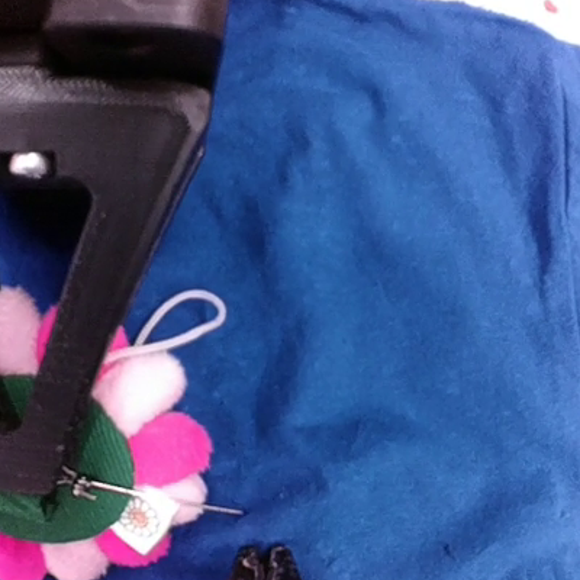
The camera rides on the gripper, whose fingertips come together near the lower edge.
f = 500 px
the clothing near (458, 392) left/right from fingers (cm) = right 4.5
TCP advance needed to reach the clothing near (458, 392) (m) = 0.028
